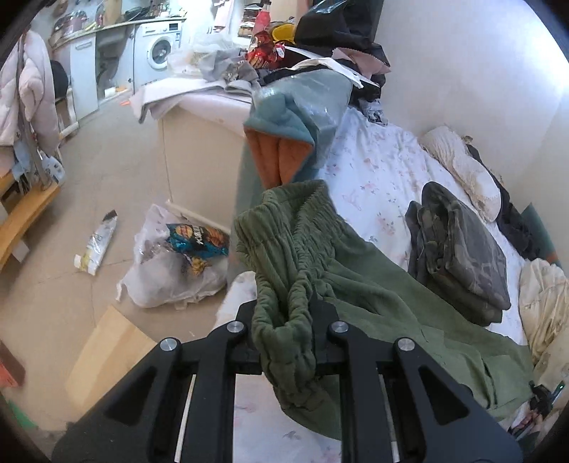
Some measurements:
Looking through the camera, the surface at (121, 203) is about 0.79 m away.
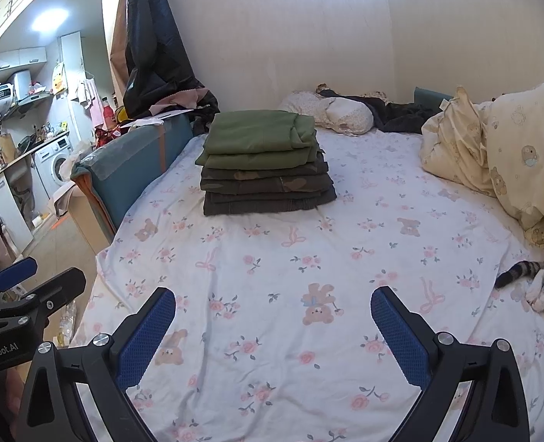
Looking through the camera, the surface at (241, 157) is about 0.48 m away.
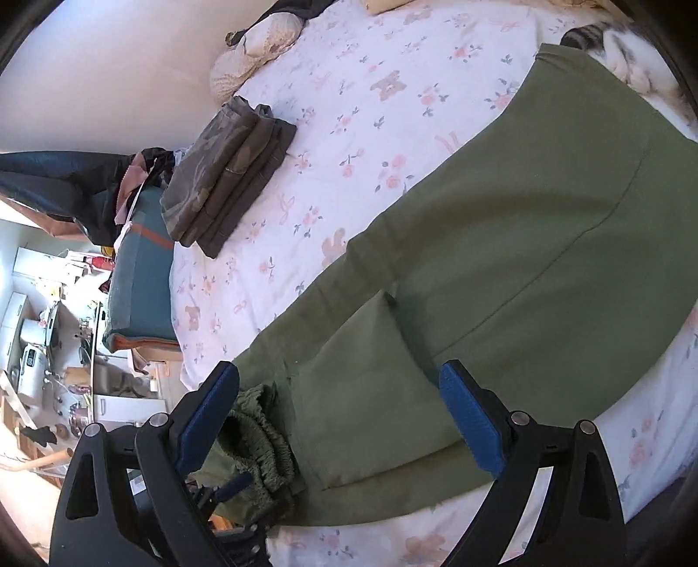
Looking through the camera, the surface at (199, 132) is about 1.16 m away.
